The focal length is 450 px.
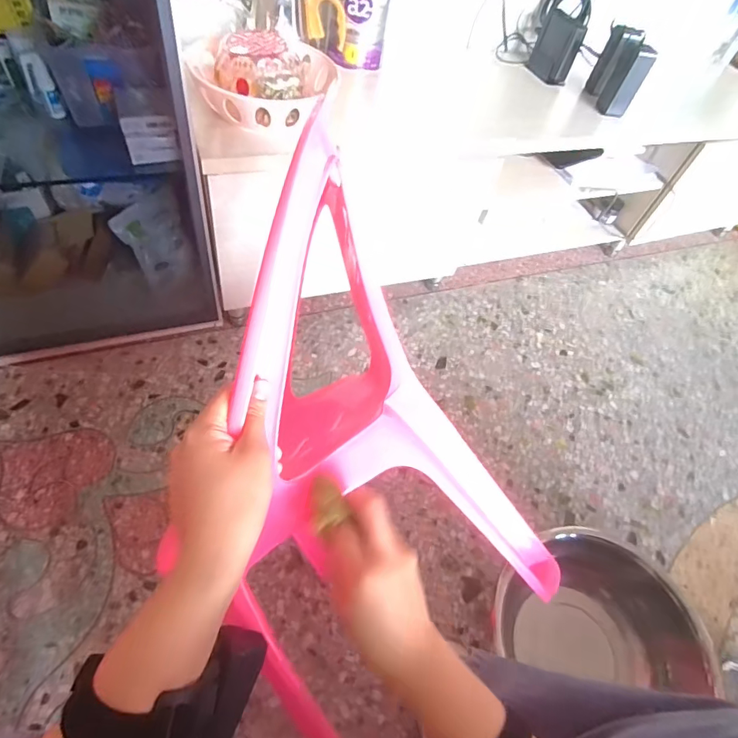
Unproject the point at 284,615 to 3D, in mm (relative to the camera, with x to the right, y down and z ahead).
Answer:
(-134, 392, 713)

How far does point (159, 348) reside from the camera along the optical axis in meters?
0.936

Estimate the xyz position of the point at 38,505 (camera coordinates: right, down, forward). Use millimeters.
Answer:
(-544, 225, 738)

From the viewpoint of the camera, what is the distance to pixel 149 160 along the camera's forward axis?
69.2cm

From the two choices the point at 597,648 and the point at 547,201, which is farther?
the point at 547,201

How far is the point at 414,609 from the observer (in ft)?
1.157

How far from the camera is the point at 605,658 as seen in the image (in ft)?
2.412

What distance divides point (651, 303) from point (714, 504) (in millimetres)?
576

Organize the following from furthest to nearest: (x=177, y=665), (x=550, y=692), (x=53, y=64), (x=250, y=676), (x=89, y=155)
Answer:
(x=89, y=155) → (x=53, y=64) → (x=550, y=692) → (x=250, y=676) → (x=177, y=665)

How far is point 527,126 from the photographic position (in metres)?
1.110

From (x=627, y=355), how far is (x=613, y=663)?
2.328 feet

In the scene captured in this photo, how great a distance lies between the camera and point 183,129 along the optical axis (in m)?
0.626

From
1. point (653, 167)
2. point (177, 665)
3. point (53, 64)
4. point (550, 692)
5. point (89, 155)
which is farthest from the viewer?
point (653, 167)

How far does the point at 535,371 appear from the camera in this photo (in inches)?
42.42

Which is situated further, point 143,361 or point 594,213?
point 594,213

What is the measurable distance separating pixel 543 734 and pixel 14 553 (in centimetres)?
78.9

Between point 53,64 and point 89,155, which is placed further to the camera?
point 89,155

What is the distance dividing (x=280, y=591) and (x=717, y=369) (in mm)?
1177

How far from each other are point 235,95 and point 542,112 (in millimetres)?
771

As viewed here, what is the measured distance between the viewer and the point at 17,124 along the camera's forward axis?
78.4 centimetres

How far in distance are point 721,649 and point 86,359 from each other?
4.227 ft

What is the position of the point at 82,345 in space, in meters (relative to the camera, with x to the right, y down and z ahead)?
(-0.586, -0.049, 0.918)

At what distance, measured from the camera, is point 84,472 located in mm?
780
